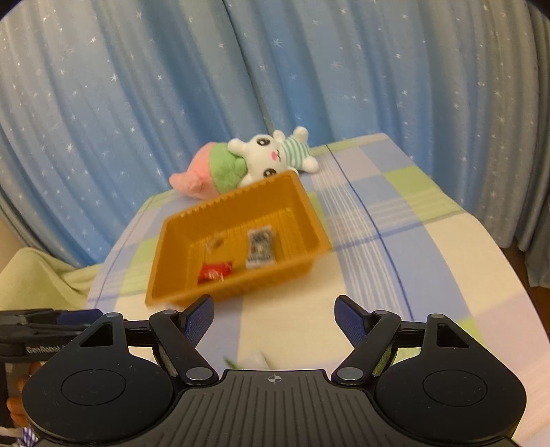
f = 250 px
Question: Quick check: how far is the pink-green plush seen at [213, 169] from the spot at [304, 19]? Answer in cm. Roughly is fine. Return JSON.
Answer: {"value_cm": 49}

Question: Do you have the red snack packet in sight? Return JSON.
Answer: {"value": true}

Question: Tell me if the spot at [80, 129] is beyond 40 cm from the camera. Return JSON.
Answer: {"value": true}

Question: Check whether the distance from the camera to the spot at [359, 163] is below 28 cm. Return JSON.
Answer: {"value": false}

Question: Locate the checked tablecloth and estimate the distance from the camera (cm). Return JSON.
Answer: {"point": [430, 258], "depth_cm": 31}

